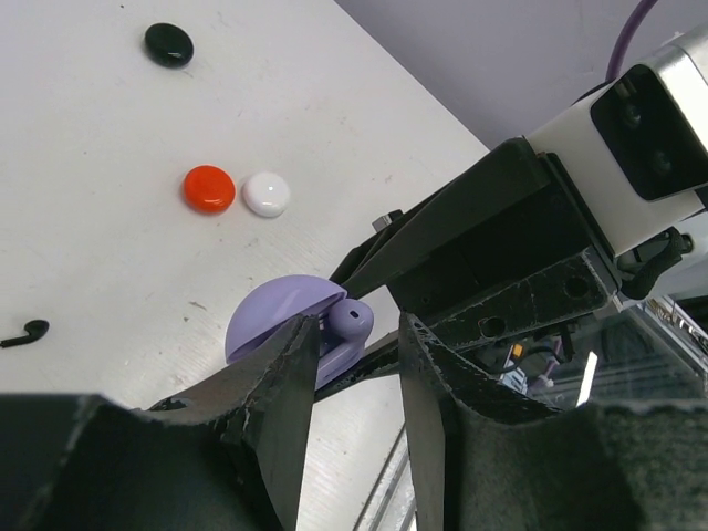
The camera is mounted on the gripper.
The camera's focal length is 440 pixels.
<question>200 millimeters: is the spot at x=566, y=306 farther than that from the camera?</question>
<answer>no</answer>
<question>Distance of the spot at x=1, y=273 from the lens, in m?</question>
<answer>0.329 meters, roughly.</answer>
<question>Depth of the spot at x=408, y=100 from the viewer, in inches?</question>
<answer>About 25.1 inches.</answer>
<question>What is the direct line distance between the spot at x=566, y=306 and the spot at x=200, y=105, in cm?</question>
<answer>~43.8 centimeters</answer>
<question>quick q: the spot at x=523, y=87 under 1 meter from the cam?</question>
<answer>yes</answer>
